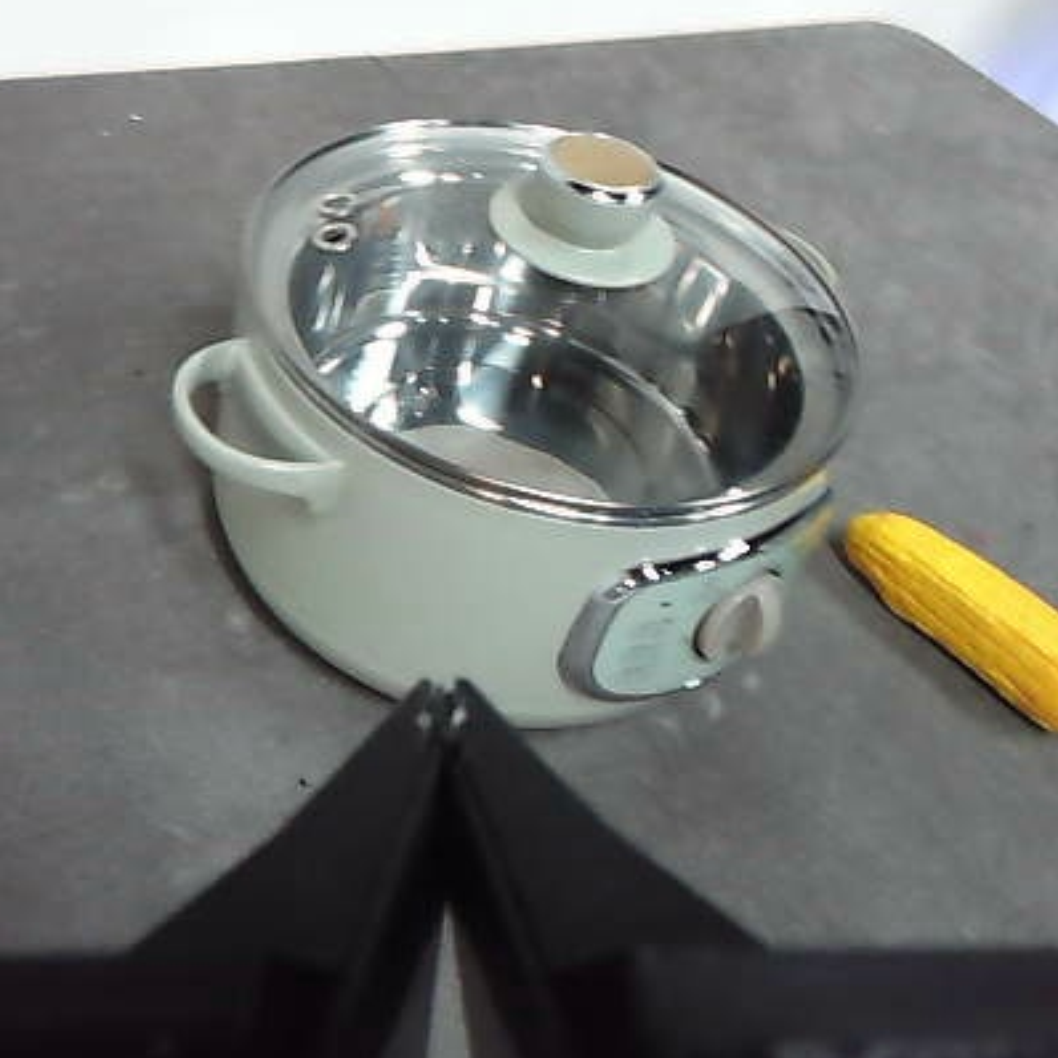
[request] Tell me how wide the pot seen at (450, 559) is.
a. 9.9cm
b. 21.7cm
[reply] b
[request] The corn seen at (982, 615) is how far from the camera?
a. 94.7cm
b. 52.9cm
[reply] b
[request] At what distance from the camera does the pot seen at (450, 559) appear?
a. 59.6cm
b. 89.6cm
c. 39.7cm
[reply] c
